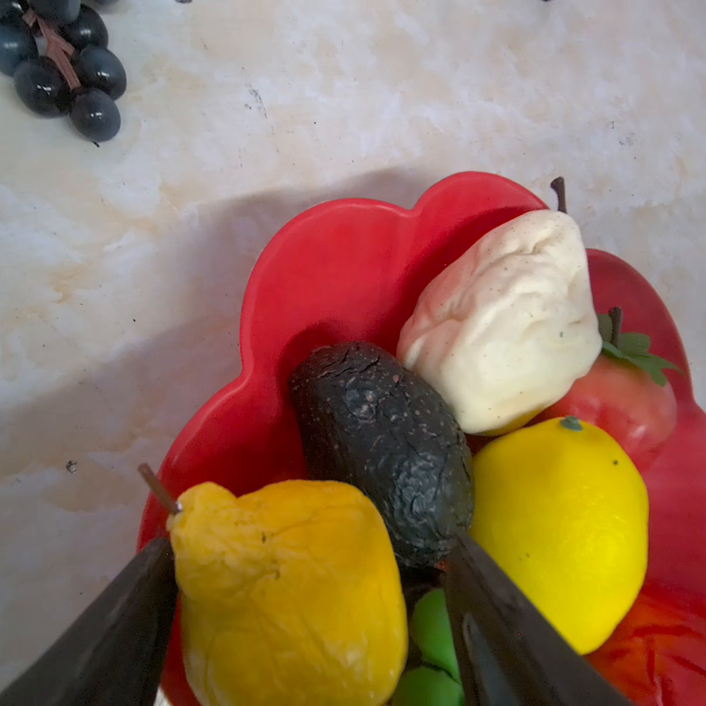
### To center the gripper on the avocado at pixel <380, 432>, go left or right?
right

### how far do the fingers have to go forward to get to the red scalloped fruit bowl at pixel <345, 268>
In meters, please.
0.084 m

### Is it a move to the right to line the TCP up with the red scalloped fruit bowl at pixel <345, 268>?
yes

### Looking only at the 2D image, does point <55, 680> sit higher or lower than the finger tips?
lower

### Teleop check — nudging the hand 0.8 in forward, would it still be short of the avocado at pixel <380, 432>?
yes

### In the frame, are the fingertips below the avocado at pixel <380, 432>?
yes

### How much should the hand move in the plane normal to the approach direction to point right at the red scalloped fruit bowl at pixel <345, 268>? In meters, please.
right: 0.015 m, up: 0.042 m

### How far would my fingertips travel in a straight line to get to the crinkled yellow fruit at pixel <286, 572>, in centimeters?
1.9 cm

